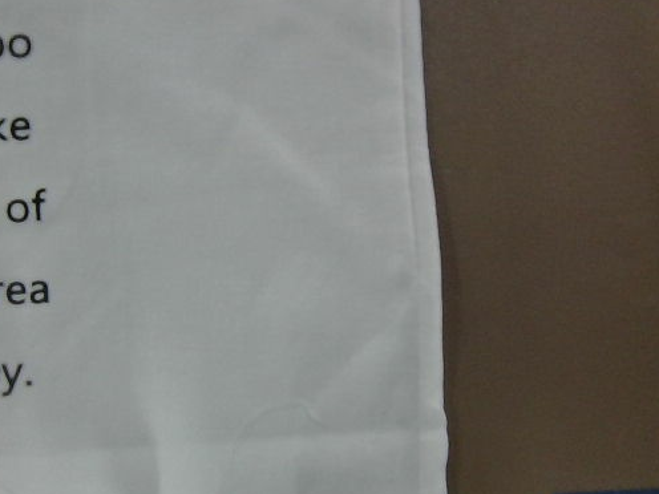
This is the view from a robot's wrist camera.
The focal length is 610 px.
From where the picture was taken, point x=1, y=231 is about 16.3 centimetres away.
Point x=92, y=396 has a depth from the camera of 16.4 centimetres.
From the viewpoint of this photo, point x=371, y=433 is 16.7 centimetres away.
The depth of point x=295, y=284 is 16.6 centimetres.
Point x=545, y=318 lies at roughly 17.0 centimetres from the camera.
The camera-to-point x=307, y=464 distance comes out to 16.7 centimetres.
